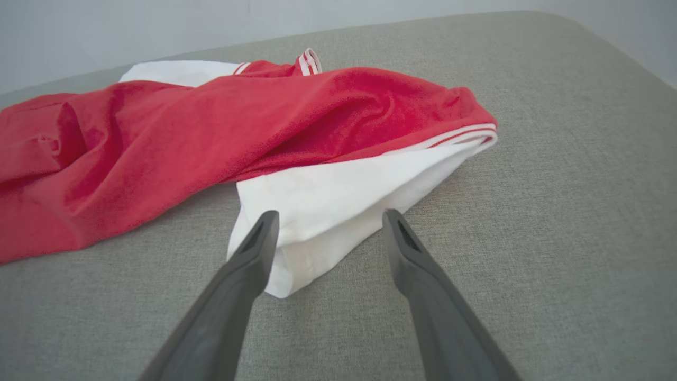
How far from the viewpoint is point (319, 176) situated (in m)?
0.149

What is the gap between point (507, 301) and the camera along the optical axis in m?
0.140

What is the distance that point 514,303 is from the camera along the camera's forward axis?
0.140m

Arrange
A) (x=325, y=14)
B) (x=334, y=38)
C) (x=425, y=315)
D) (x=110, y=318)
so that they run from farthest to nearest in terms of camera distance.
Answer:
1. (x=325, y=14)
2. (x=334, y=38)
3. (x=110, y=318)
4. (x=425, y=315)

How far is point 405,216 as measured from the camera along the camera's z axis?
0.169 m

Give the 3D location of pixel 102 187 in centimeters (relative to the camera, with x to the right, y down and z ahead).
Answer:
(-15.2, -1.5, 16.1)

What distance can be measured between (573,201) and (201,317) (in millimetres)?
217

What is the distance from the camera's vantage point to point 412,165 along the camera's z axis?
13.8 cm

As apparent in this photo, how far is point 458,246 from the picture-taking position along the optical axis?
157 millimetres

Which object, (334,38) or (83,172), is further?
(334,38)

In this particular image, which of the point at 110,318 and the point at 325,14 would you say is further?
the point at 325,14

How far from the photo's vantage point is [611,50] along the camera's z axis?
258mm

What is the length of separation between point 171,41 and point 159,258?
1.851 ft

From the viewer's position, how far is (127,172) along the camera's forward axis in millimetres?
164

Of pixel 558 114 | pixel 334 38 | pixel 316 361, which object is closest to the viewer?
pixel 316 361

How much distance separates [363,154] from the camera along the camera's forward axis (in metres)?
0.159

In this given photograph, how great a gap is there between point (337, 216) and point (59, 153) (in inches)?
7.94

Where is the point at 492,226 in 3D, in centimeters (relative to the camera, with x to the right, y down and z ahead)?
(9.6, 0.9, 16.1)

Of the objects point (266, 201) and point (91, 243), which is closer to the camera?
point (266, 201)

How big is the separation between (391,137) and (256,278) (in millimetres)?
132

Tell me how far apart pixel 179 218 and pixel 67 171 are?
81mm

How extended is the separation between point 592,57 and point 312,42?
31.1cm

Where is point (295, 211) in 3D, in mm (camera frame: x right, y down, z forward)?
(-24, 0, 144)
